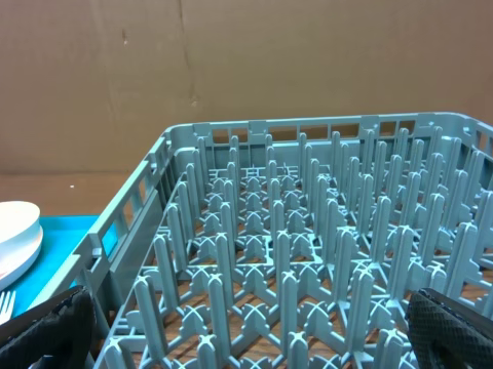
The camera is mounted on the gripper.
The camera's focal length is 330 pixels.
[request] In which lateral direction, left or right, does the fork at 1,308 sit relative to the gripper?
[reply] left
[request] in gripper-cam coordinates, is the fork at 1,308 an up move or a down move?
[reply] down
[request] what is distance of the fork at 1,308 to the camera
[millimeters] Digits only.
[reply] 329
